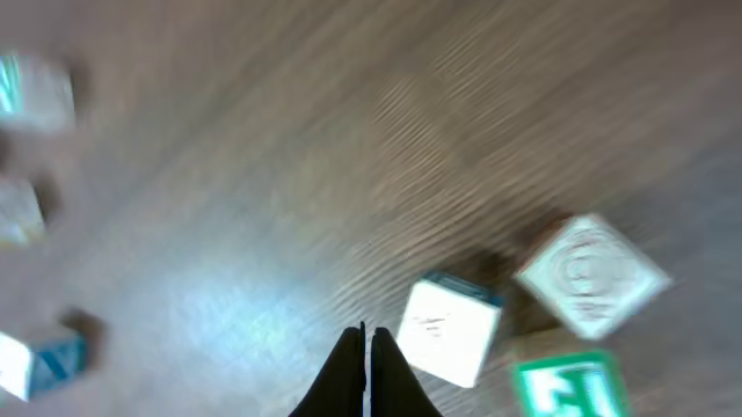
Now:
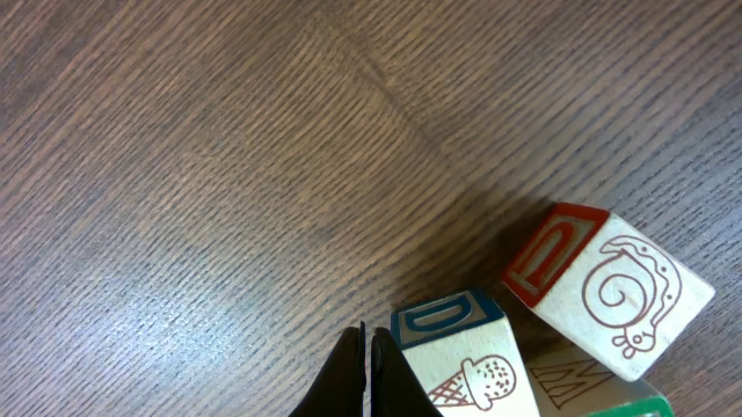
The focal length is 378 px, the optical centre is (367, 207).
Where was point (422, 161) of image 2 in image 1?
[466, 171]
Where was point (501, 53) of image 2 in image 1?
[534, 98]
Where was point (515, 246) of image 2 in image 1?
[531, 242]
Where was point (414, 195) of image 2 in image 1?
[457, 194]
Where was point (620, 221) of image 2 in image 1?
[589, 218]
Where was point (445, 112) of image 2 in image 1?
[487, 138]
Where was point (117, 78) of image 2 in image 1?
[276, 100]
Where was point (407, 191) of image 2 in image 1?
[452, 191]
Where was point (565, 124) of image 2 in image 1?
[580, 153]
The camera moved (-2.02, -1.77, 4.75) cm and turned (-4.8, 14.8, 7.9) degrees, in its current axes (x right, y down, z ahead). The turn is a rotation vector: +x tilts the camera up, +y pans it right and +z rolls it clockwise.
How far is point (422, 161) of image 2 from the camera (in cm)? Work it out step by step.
In image 1: (466, 171)
Lens distortion: small
Corrected for the turn = (466, 171) rotated by (4.8, -14.8, -7.9) degrees = (359, 134)
Disparity in x = 359 − 422 = -63 px
Pixels from centre = 359 − 367 = -8 px
Depth = (focal length × move right − pixels from centre × move ahead) / disparity = (378 × (-2.02) − (-8) × 4.75) / (-63) = (-763.56 − (-38)) / (-63) = -725.56 / (-63) = 11.5 cm
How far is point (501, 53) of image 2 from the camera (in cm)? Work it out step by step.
In image 1: (534, 98)
Lens distortion: small
Corrected for the turn = (534, 98) rotated by (4.8, -14.8, -7.9) degrees = (413, 57)
Disparity in x = 413 − 501 = -88 px
Pixels from centre = 413 − 367 = 46 px
Depth = (focal length × move right − pixels from centre × move ahead) / disparity = (378 × (-2.02) − 46 × 4.75) / (-88) = (-763.56 − 218.5) / (-88) = -982.06 / (-88) = 11.2 cm
